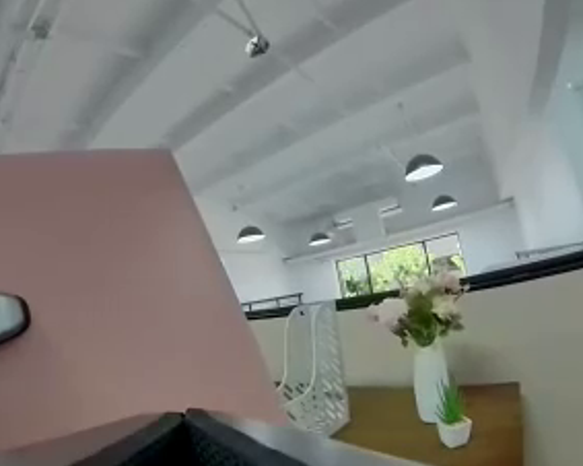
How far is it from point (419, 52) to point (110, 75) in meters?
3.63

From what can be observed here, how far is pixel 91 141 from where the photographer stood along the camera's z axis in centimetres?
337.3

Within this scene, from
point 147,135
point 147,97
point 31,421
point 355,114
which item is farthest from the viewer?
point 355,114

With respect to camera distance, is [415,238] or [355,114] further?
[415,238]

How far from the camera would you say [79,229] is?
174 mm

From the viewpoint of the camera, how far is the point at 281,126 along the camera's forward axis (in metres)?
4.70

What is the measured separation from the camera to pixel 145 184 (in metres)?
0.23

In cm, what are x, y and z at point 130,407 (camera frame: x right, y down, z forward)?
(-8.8, 10.3, 14.7)

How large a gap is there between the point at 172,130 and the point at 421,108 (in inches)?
148.46

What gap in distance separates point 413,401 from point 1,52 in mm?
3340

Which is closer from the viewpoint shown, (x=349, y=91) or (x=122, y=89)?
(x=122, y=89)

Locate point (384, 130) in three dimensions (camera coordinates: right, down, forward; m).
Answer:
(1.575, -1.668, 5.267)

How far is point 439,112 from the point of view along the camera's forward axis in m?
4.97

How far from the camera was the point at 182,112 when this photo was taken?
3810mm

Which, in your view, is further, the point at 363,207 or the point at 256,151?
the point at 363,207

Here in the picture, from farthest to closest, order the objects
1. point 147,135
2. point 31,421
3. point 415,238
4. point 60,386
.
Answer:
point 415,238, point 147,135, point 60,386, point 31,421

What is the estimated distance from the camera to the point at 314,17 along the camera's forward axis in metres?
2.98

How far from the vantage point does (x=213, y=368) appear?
0.655ft

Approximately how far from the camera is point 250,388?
0.702 feet

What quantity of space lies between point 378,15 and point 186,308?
3.74 m

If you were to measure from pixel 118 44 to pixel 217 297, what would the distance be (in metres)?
3.21

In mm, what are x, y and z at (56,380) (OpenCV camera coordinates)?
(-123, 82, 125)

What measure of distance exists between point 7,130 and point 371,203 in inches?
269.94
